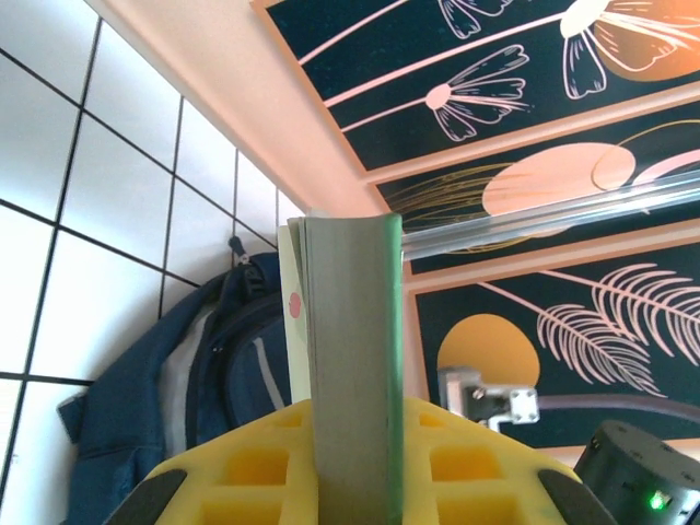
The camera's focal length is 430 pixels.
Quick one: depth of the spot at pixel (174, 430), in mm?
269 mm
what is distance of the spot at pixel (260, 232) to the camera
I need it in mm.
552 mm
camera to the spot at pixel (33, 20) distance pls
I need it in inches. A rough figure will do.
12 in
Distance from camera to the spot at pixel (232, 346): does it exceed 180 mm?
Yes
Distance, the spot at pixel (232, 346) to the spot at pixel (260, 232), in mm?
247 mm
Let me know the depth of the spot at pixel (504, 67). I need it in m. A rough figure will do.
0.50 m
